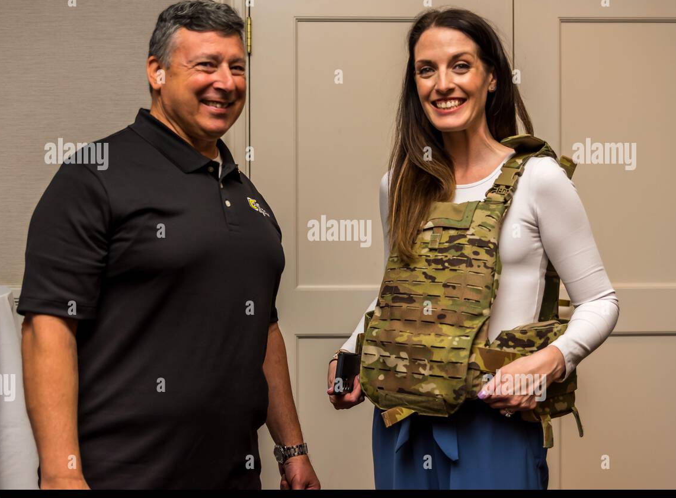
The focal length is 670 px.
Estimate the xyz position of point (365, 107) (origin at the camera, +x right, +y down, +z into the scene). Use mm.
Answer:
(97, -505, 2386)

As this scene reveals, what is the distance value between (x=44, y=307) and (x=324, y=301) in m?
1.41

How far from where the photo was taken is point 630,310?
242cm

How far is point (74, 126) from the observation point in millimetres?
2397

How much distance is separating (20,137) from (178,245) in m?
1.60

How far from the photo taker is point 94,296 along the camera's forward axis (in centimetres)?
108

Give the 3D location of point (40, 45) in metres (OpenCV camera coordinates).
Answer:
(-1.05, -0.72, 2.38)

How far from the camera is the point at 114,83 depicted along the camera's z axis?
2.40 m

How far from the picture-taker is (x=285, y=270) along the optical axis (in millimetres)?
2361

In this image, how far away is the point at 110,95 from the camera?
240 cm

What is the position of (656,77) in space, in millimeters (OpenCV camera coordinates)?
(1153, -621, 2431)

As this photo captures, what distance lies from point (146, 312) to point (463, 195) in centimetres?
65

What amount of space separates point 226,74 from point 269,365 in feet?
2.07

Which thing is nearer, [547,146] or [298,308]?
[547,146]

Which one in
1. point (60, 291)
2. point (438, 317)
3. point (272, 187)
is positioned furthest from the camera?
point (272, 187)

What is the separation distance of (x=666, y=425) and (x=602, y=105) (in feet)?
3.92

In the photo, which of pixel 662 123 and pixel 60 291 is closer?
pixel 60 291

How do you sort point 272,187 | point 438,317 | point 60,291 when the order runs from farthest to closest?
point 272,187 → point 438,317 → point 60,291

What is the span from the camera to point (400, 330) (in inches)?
50.2

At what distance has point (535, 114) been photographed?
95.6 inches

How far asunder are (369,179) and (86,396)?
1484 millimetres

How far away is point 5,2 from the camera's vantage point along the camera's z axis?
2385mm

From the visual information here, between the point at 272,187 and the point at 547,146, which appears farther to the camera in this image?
the point at 272,187
